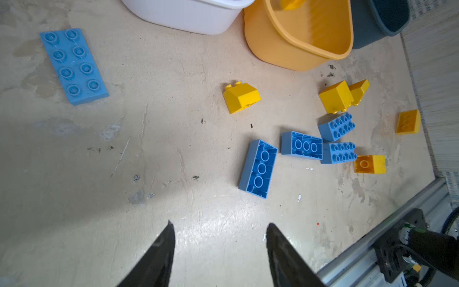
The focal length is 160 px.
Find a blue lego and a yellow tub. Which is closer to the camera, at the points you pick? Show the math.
Blue lego: pixel (66, 46), depth ≈ 15.0 cm
Yellow tub: pixel (295, 39), depth ≈ 18.8 cm
Compare the depths: 15.0 < 18.8
Answer: blue lego
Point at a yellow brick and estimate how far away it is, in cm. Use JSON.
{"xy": [408, 124], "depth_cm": 37.9}
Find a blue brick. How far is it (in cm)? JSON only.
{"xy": [302, 146], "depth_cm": 23.4}
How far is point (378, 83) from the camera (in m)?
0.385
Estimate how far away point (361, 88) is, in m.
0.298
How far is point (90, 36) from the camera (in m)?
0.167
